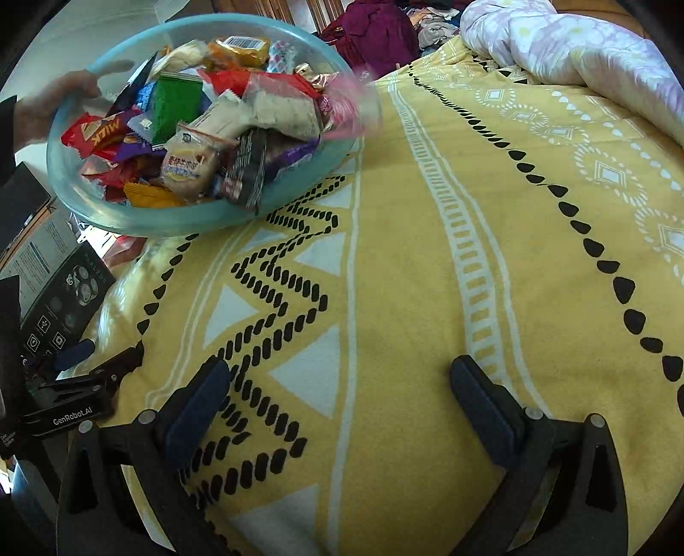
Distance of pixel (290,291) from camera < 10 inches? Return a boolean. True
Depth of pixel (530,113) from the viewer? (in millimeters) ~239 millimeters.
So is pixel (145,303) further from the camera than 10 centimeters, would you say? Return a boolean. True
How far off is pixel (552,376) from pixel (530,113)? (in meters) ~0.375 meters.
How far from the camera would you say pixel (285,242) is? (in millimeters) ~179 millimeters.
